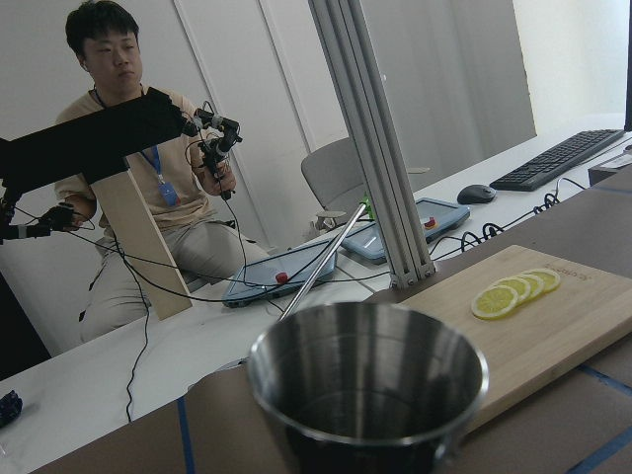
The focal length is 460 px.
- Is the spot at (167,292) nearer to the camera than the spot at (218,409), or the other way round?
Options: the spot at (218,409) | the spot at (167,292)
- the spot at (218,409)
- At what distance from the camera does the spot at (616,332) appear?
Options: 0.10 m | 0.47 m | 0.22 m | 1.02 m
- 0.47 m
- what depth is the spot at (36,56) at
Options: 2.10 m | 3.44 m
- 2.10 m
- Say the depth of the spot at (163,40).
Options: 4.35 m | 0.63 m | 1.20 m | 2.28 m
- 2.28 m
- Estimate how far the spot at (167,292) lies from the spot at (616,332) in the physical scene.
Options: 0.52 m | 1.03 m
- 1.03 m
